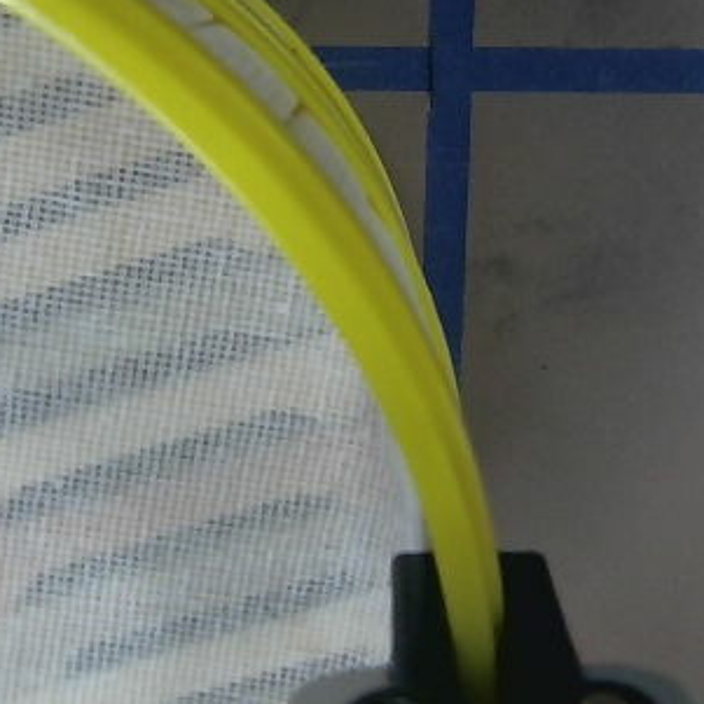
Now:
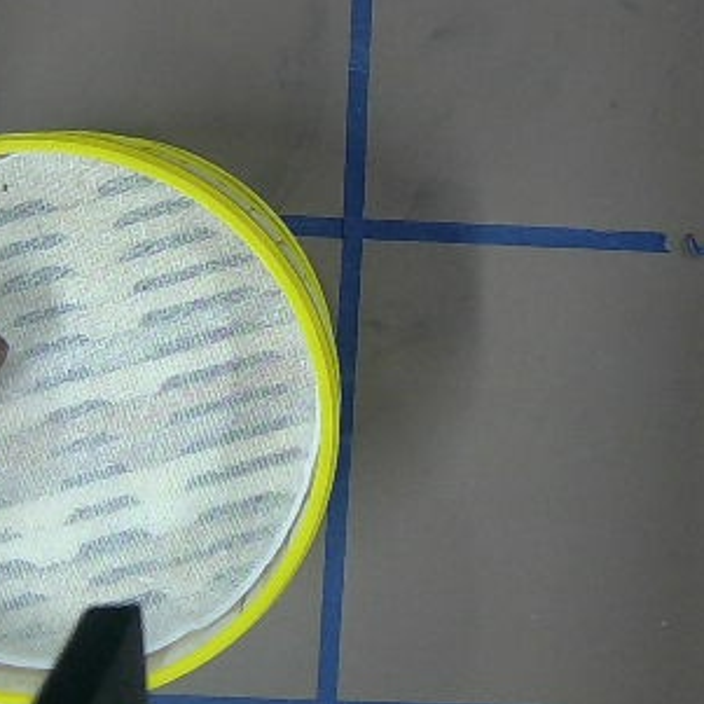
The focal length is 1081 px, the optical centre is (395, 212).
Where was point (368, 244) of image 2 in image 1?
[482, 101]
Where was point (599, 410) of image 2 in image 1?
out of view
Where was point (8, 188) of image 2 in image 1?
out of view
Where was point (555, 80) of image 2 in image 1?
out of view
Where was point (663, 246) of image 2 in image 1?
out of view
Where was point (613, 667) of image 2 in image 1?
out of view
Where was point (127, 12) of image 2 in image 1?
out of view
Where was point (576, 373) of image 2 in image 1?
out of view
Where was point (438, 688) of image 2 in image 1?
out of view
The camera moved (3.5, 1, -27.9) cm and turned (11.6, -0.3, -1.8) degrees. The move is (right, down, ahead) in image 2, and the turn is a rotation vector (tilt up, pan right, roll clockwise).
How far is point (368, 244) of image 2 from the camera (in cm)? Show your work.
In image 1: (482, 101)
Lens distortion: small
Corrected for the turn = (482, 101) rotated by (-11.6, 0.3, 1.8) degrees = (488, 323)
Parallax in x = 488 - 368 = 120 px
Pixels from centre = 488 - 395 = 93 px
Depth = (focal length · move right - pixels from centre · move ahead) / parallax = (1081 · 3.5 - 93 · (-27.9)) / 120 = (3783.5 - (-2594.7)) / 120 = 6378.2 / 120 = 53.2 cm
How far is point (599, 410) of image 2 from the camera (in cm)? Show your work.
In image 1: out of view, so can't triangulate
Depth by eye ≈ 53.4 cm
